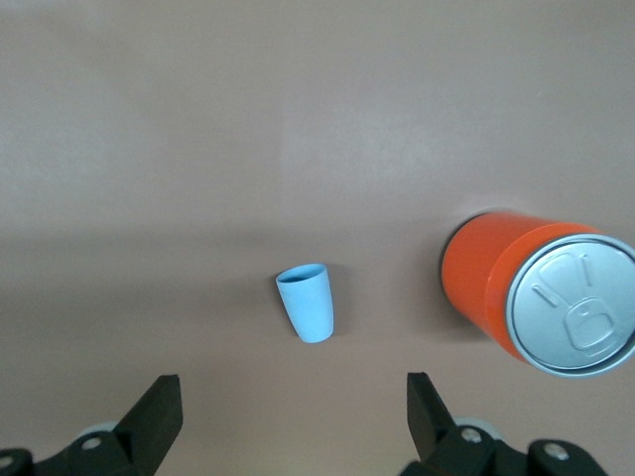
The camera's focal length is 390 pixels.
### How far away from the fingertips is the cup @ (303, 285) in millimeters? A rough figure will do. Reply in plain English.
398 millimeters in a straight line.

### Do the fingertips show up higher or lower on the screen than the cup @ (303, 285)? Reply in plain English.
In the photo, the fingertips appear lower than the cup @ (303, 285).

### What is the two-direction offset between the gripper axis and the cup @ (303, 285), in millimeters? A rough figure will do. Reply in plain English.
You'd move 10 millimeters to the left and 53 millimeters down.

